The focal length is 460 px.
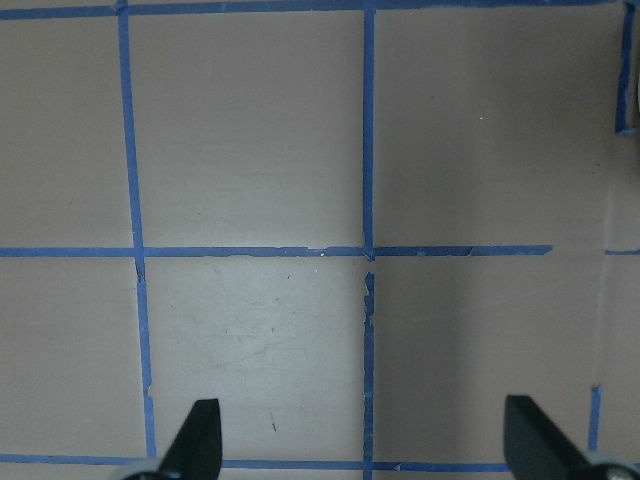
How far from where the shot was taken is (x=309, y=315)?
490mm

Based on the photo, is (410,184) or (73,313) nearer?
(410,184)

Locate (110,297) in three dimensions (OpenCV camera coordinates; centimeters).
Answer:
(-22.7, 6.0, 49.6)

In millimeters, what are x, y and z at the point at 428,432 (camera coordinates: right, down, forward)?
(115, 208, 506)

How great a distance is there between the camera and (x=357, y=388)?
0.501 meters

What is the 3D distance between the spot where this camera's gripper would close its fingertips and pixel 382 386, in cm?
35.7

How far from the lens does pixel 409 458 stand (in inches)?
20.11

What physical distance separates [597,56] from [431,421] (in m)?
0.406

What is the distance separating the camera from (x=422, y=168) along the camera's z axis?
18.32 inches

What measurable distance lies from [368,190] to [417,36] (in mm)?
155

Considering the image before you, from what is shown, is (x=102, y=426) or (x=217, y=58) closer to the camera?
(x=217, y=58)

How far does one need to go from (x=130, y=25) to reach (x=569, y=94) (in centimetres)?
43.4

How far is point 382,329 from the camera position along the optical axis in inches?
19.30

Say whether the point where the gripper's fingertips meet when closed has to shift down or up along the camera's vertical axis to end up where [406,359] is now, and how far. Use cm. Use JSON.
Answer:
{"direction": "down", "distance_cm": 6.8}

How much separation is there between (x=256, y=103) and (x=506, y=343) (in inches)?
14.08

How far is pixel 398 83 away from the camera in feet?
1.490

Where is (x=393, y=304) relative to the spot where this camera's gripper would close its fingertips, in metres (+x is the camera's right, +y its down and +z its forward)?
(0.062, 0.008, 0.326)

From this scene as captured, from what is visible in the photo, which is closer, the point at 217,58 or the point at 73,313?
the point at 217,58

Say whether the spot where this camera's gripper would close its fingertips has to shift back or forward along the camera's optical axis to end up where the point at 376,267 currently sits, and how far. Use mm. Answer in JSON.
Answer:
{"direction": "forward", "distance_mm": 321}

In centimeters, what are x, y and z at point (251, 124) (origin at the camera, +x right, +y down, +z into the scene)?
(-7.1, -11.8, 46.5)

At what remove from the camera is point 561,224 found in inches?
18.44

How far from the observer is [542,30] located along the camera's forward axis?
1.453 ft

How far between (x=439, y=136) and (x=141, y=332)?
0.373 m

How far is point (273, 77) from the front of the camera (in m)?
0.457

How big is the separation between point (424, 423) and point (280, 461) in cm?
16.5
